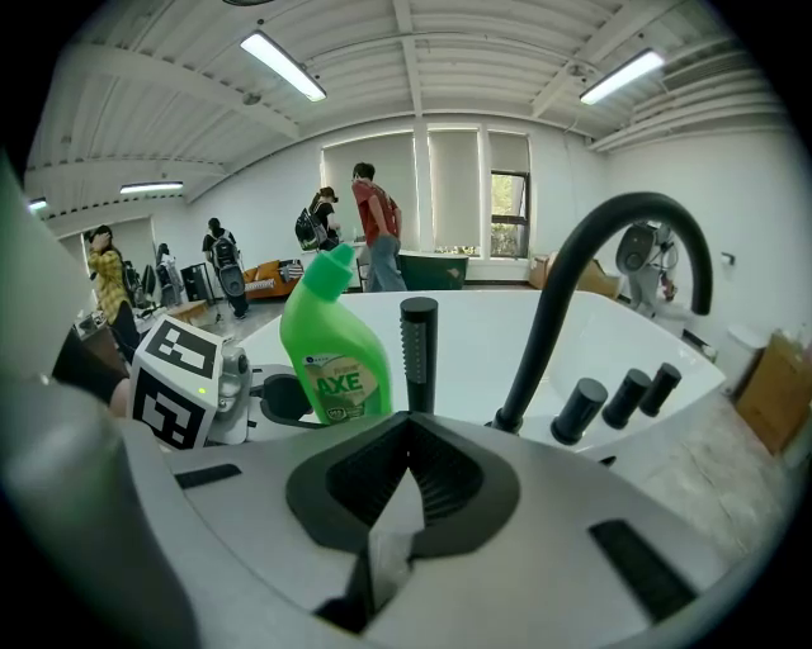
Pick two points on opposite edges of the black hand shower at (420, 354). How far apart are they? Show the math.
True size ≈ 2.5 cm
Edge pixels: (404, 354), (437, 354)
Size in pixels = 437 − 404 = 33 px
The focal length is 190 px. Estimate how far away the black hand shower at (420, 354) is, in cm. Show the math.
Distance = focal length × true size ÷ size in pixels = 190 × 2.5 ÷ 33 = 14.4 cm
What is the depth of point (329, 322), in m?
0.130
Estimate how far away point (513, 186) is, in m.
2.563
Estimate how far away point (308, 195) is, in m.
2.689
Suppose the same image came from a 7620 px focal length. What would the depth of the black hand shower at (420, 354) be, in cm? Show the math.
Distance = focal length × true size ÷ size in pixels = 7620 × 2.5 ÷ 33 = 577.3 cm
